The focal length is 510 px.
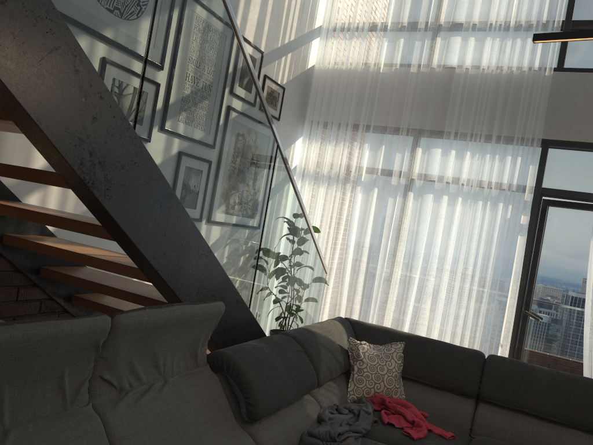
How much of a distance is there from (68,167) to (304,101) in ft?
13.8

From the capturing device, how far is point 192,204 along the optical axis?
7.10ft

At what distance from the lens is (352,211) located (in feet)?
17.2

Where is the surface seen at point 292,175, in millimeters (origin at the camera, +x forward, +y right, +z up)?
(2943, -25, 267)

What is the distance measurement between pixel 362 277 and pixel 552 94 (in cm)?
243

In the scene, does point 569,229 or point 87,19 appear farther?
point 569,229

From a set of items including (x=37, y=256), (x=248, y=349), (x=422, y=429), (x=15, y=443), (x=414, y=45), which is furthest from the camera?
(x=414, y=45)

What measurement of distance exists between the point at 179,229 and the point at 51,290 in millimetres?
1386

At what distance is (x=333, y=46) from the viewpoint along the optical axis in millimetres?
5372

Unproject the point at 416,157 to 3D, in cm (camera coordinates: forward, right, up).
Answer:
(506, 118, 64)

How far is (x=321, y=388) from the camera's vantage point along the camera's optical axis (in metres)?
2.78

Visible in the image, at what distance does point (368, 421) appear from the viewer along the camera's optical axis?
260 cm

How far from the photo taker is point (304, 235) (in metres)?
3.24

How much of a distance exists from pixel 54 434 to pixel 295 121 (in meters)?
4.36

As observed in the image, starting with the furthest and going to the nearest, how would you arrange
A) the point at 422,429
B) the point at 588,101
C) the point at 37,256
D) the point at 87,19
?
the point at 588,101, the point at 37,256, the point at 422,429, the point at 87,19

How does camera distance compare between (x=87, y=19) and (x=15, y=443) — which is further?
(x=87, y=19)

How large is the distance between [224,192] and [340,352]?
1279 millimetres

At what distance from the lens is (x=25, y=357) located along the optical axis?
1336 mm

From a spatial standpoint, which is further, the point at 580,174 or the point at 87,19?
the point at 580,174

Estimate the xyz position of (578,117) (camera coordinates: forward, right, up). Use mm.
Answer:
(4522, 2486, 920)

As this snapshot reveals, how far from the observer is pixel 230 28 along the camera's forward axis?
2206mm

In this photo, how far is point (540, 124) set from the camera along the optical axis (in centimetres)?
450

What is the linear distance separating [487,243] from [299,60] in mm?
2586
